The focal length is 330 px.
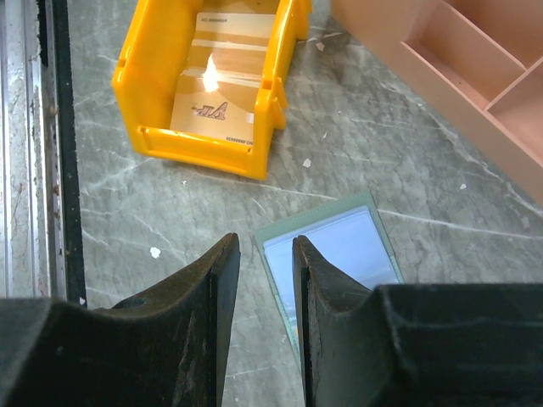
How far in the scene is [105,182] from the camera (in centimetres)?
32.0

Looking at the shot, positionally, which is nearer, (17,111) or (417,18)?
(417,18)

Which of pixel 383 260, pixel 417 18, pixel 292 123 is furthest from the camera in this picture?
pixel 292 123

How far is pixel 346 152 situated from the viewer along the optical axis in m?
0.29

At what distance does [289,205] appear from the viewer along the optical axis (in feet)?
0.96

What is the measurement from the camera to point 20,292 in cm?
31.5

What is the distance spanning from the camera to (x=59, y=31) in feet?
1.17

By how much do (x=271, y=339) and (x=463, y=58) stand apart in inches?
10.70

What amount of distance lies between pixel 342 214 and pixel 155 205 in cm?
17.0

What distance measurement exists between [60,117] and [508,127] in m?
0.41

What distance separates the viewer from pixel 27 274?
1.039 feet

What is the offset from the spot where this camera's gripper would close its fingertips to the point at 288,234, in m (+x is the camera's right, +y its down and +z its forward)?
(0.012, 0.011, 0.132)

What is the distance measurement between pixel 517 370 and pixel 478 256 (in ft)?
0.91

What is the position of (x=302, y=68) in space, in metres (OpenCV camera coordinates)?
(0.023, -0.123, 0.308)

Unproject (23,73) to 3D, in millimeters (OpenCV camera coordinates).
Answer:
(-270, -135, 350)

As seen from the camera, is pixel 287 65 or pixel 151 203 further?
pixel 151 203

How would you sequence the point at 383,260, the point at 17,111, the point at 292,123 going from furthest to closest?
the point at 17,111 > the point at 292,123 > the point at 383,260

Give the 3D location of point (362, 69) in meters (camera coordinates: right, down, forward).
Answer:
(0.077, -0.119, 0.300)

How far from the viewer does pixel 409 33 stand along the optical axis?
0.24m

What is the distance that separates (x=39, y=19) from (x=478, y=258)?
0.49 meters

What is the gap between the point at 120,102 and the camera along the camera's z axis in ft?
0.83

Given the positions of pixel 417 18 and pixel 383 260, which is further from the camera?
pixel 383 260

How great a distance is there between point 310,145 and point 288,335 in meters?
0.16

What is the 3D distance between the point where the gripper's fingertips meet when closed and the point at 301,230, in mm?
135

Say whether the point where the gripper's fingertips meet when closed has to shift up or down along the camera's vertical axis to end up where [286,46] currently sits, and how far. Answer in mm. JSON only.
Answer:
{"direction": "up", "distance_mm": 135}

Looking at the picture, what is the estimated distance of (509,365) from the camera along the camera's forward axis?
29 millimetres

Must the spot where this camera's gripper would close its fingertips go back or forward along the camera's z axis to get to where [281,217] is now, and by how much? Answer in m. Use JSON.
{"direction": "forward", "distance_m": 0.142}
